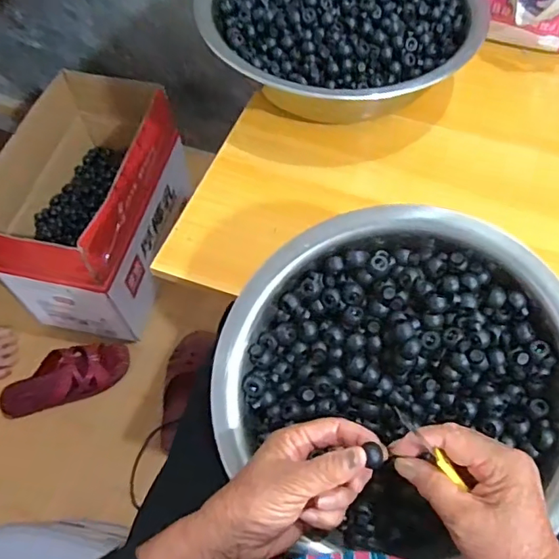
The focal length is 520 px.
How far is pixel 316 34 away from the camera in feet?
1.963

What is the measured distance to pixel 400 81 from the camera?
597 mm

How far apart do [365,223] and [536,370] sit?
0.176 metres

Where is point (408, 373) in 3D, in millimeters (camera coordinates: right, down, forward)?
(106, 77, 416)

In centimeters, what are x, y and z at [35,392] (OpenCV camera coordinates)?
(-43.0, 20.2, 95.3)

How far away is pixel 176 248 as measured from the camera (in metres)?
0.563

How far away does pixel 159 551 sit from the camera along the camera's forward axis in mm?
335

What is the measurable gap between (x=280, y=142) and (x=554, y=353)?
0.428 metres

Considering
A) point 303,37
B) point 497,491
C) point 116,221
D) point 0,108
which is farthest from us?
point 0,108

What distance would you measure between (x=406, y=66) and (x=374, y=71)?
0.039 m

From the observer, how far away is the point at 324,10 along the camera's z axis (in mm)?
600

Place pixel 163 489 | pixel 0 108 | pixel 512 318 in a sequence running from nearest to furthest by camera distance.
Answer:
pixel 512 318, pixel 163 489, pixel 0 108

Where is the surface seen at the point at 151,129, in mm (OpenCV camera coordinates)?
(-222, -263, 956)

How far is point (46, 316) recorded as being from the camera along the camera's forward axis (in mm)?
1043

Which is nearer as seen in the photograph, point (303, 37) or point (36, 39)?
point (303, 37)

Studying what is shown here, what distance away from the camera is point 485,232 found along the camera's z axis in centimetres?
40.3

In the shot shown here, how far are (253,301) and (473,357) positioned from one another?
0.595 feet

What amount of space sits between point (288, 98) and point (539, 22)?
0.317m

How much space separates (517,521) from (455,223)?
0.221 m

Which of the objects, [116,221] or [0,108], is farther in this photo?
[0,108]

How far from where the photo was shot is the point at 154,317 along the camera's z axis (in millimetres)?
1058

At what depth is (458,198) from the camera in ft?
2.616

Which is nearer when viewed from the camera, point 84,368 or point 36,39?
point 84,368
